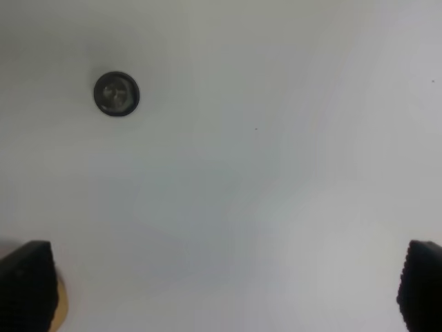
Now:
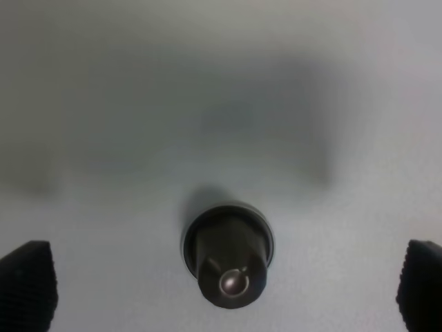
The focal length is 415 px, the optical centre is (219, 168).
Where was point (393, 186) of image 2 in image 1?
[197, 52]
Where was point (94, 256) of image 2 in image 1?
[66, 119]
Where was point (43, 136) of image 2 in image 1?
[29, 65]
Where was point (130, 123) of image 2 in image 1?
[67, 50]
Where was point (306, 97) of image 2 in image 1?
[144, 20]
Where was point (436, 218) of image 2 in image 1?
[223, 63]
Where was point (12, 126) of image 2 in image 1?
[15, 64]
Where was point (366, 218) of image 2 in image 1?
[190, 71]
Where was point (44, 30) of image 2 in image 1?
[20, 17]
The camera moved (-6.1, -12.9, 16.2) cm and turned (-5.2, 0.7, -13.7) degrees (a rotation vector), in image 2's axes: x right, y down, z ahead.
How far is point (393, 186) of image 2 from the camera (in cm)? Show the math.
In image 1: (197, 52)
Lens distortion: small
Corrected for the turn = (197, 52) rotated by (5.2, -0.7, 13.7) degrees = (225, 8)
Shift in y = 8 - 186 = -178 px
Pixels from centre = 8 - 168 = -160 px
Depth = (focal length * move down - pixels from centre * move ahead) / shift = (415 * (-12.9) - (-160) * 16.2) / (-178) = (-5353.5 - (-2592)) / (-178) = -2761.5 / (-178) = 15.5 cm
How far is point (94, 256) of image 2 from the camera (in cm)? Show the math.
In image 1: (66, 119)
Lens distortion: small
Corrected for the turn = (66, 119) rotated by (5.2, -0.7, 13.7) degrees = (78, 44)
Shift in y = 44 - 256 = -212 px
Pixels from centre = 44 - 168 = -124 px
Depth = (focal length * move down - pixels from centre * move ahead) / shift = (415 * (-12.9) - (-124) * 16.2) / (-212) = (-5353.5 - (-2008.8)) / (-212) = -3344.7 / (-212) = 15.8 cm
